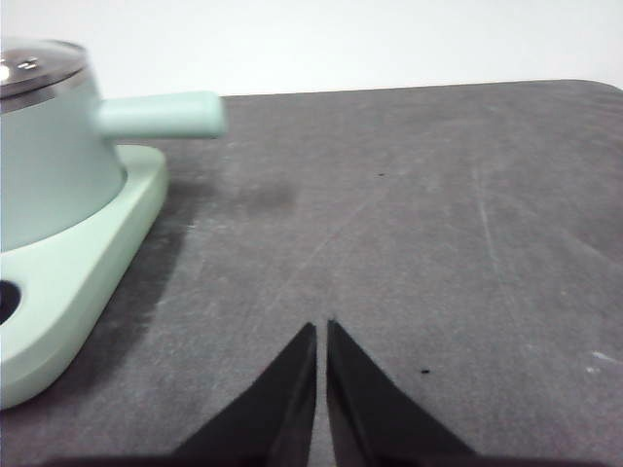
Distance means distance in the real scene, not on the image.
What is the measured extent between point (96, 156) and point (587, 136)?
0.508 meters

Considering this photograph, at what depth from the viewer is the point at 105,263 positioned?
264mm

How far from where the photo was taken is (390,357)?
0.259 metres

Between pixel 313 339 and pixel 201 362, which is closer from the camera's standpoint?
pixel 313 339

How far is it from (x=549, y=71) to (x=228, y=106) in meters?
0.492

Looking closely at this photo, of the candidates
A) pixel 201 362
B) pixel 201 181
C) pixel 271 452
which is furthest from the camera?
pixel 201 181

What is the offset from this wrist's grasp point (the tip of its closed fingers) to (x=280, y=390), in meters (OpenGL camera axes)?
(-0.008, -0.001, 0.038)

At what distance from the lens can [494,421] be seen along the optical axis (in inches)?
8.82

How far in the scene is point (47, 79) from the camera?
0.250 m

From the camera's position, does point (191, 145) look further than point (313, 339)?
Yes

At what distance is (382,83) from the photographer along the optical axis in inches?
27.04

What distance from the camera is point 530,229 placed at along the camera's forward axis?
1.185ft

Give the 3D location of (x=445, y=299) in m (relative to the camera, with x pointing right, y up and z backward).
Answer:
(0.085, -0.046, -0.297)

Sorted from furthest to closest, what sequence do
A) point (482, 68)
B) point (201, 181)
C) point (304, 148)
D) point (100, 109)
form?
point (482, 68) → point (304, 148) → point (201, 181) → point (100, 109)

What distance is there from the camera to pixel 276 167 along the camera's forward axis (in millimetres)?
472

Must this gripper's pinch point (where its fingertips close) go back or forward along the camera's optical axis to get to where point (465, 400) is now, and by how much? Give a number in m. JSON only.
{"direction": "forward", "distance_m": 0.112}

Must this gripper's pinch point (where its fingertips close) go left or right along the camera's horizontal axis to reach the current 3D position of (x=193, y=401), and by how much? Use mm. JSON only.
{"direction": "left", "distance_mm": 69}

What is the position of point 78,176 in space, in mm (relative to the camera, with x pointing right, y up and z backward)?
(-153, 35, -281)

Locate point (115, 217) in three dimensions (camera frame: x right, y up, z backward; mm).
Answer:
(-136, 10, -295)

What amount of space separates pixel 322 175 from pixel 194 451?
39.7 cm

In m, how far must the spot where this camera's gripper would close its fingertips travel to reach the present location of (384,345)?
0.153

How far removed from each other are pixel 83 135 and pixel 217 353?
0.161 meters

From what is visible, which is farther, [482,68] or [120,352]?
[482,68]

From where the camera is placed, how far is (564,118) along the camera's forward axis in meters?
0.556

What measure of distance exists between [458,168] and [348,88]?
0.303 metres

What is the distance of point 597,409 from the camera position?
0.228m

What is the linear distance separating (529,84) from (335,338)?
69.7 cm
